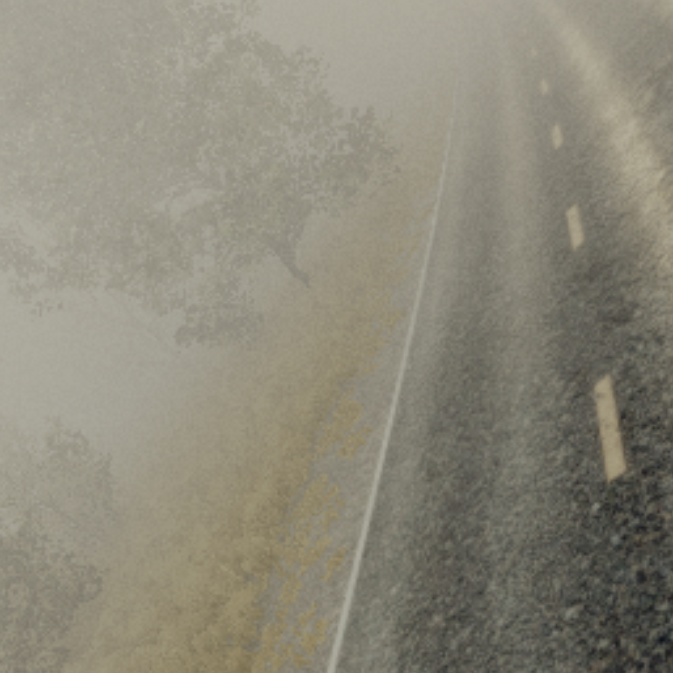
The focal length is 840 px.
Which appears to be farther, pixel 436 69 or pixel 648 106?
pixel 436 69

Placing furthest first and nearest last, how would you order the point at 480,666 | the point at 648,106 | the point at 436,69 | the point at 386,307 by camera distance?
1. the point at 436,69
2. the point at 386,307
3. the point at 648,106
4. the point at 480,666

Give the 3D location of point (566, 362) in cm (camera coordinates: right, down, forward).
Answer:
(236, 31, 841)

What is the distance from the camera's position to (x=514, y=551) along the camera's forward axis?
6.63m

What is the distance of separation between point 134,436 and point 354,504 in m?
34.5

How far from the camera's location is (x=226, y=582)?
42.6 feet

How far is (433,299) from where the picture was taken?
1494 cm

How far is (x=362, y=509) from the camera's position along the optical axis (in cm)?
1084

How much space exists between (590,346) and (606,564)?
3123 mm

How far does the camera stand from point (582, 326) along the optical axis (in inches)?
344

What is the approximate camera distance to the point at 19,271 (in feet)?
85.4

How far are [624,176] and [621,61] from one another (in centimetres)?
572

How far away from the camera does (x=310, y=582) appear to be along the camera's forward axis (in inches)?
417

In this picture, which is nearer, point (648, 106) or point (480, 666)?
point (480, 666)

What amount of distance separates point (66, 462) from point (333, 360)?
44.7ft

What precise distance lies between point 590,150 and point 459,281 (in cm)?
287

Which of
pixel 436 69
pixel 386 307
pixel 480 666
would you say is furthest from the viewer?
pixel 436 69

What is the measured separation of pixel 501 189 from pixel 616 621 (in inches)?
482

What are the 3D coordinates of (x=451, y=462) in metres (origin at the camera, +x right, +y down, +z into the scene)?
(1.29, 1.43, 9.06)

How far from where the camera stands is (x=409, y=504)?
30.3 ft

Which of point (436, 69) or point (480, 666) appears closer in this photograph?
point (480, 666)

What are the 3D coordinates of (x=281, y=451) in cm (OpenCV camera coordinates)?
(-98, 224, 1555)

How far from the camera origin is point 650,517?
552 cm
